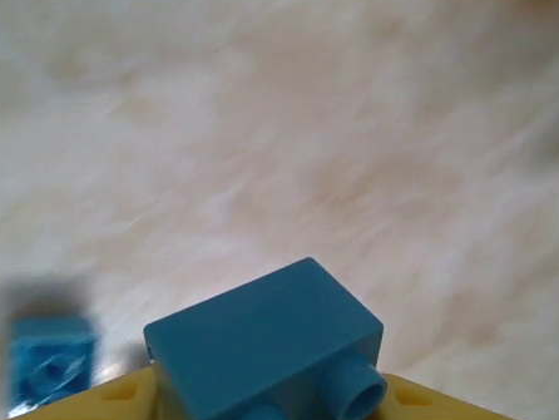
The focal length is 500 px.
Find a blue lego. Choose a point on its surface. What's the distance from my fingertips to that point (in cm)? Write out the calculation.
Where the fingertips would meet: pixel (267, 397), depth ≈ 9.4 cm
Blue lego: pixel (50, 354), depth ≈ 18.4 cm
Forward = object depth - fingertip depth = 18.4 - 9.4 = 9.0 cm
Right of the fingertips ≈ -8.1 cm
Down from the fingertips ≈ 1.7 cm
Distance = √(forward² + right² + down²) = √(9.0² + (-8.1)² + 1.7²) = 12.2 cm
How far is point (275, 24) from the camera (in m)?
0.215
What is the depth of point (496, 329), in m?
0.336
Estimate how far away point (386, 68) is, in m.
0.246
